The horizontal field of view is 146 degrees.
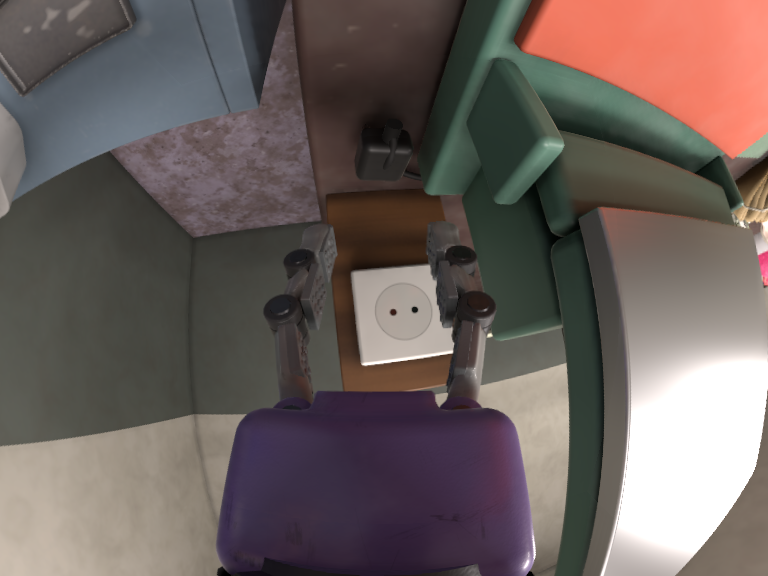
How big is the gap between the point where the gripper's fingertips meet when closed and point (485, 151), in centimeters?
7.5

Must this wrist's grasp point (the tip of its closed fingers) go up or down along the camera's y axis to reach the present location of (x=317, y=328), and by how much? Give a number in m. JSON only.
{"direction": "down", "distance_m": 0.030}

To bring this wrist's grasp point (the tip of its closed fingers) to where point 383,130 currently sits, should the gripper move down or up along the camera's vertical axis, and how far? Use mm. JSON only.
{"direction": "up", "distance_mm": 92}

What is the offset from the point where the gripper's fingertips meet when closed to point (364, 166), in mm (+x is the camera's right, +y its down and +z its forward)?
(-12, -69, 66)

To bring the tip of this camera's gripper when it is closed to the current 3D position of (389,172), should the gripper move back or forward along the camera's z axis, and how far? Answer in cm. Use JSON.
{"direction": "forward", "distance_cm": 7.6}

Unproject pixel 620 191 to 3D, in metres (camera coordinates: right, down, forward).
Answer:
(0.117, -0.048, 0.111)

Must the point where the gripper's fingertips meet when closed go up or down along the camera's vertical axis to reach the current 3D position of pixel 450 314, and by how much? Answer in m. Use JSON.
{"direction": "down", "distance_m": 0.024}

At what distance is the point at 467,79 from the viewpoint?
0.125 meters

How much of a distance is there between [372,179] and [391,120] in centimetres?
5.0

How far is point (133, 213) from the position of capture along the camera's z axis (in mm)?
1016

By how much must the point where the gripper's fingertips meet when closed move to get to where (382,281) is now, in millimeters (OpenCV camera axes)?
(0, 9, 134)

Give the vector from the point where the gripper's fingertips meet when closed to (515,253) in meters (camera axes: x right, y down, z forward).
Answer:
(0.078, -0.005, 0.034)

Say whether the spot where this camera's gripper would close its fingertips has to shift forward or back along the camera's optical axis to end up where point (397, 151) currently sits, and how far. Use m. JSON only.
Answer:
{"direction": "forward", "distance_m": 0.055}

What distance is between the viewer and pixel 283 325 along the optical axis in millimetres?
91

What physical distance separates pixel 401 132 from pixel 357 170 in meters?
0.042

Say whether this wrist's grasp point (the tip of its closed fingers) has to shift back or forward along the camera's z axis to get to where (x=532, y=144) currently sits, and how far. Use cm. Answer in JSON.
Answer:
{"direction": "back", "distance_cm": 3.3}

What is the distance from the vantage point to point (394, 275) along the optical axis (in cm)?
26.6

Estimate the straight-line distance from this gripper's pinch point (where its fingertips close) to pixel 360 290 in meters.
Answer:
0.132

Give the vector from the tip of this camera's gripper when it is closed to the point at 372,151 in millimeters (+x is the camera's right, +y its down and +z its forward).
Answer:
(-6, -74, 52)

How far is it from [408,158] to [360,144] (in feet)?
0.112
